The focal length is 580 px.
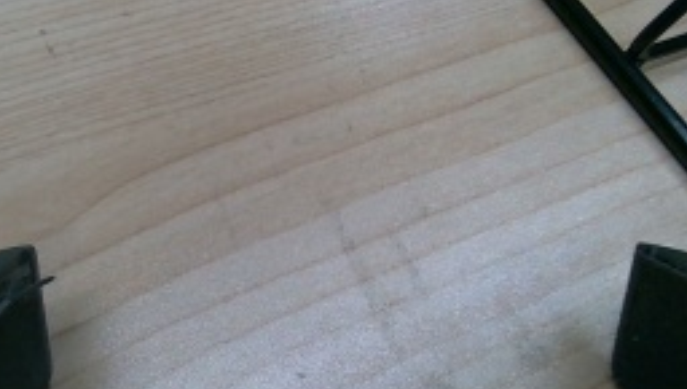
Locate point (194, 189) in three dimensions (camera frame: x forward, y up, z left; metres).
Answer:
(0.114, 0.001, 0.030)

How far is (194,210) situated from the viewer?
4.40 inches

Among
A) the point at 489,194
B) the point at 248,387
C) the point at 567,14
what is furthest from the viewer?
the point at 567,14

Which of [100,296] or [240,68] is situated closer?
[100,296]

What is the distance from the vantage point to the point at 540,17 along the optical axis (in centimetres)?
14.4

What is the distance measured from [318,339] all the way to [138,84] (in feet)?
0.223

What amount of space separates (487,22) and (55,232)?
0.105m

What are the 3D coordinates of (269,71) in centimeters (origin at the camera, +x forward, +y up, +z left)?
(12.9, 2.7, 1.7)

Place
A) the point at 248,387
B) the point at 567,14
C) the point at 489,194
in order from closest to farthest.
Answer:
the point at 248,387 → the point at 489,194 → the point at 567,14

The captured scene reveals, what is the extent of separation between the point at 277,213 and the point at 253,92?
0.097 feet

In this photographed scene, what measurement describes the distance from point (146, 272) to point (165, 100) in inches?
1.55

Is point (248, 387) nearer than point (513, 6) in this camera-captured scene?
Yes

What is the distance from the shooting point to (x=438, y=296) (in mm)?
108

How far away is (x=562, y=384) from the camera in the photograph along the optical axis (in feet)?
0.336

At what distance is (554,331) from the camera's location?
4.21 inches

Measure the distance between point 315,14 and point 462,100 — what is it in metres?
0.039

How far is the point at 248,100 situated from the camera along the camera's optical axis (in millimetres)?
125

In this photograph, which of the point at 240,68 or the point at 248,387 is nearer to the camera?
the point at 248,387

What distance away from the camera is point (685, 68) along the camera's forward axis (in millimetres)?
139

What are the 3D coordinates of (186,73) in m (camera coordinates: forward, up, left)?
(0.127, 0.027, 0.035)

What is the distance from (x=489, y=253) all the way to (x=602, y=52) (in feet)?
0.185

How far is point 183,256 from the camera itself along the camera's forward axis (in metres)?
0.107

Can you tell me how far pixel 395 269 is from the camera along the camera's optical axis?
0.110 m
